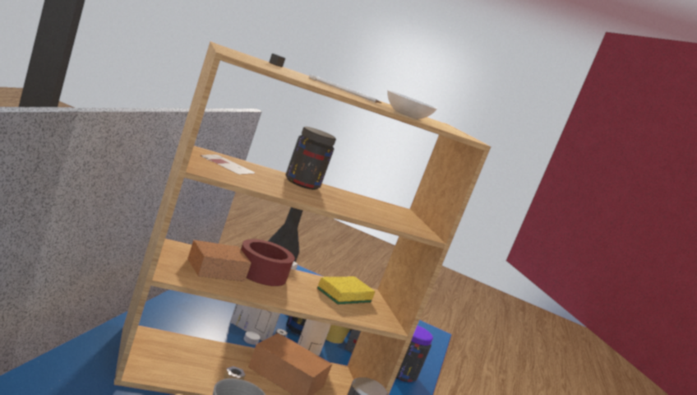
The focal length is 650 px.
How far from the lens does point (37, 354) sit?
1290 millimetres

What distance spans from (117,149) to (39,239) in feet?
0.75

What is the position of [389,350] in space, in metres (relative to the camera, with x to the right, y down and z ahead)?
(0.078, 0.293, 1.240)

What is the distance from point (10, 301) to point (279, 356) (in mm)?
488

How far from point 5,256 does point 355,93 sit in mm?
650

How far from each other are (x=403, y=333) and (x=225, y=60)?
1.913ft

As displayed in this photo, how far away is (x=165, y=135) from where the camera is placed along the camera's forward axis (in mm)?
1426

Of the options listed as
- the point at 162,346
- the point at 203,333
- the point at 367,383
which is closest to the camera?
the point at 367,383

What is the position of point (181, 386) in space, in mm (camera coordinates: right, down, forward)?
(-289, 326, 1118)

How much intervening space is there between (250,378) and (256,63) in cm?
58.9

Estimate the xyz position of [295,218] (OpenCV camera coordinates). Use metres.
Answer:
(-0.117, 0.046, 1.421)

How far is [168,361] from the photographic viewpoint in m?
1.18

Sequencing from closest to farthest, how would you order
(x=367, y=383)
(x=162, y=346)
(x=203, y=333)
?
(x=367, y=383) → (x=162, y=346) → (x=203, y=333)

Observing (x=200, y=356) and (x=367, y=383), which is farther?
(x=200, y=356)

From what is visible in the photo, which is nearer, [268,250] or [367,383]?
[367,383]

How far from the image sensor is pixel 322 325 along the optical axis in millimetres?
1378

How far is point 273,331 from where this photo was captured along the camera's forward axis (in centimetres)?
142.5

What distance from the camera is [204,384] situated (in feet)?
3.76

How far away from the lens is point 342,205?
45.15 inches

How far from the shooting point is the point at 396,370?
120.2 centimetres

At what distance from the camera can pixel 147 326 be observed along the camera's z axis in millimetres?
1287

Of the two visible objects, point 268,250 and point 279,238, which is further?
point 279,238

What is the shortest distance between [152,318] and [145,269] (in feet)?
0.87
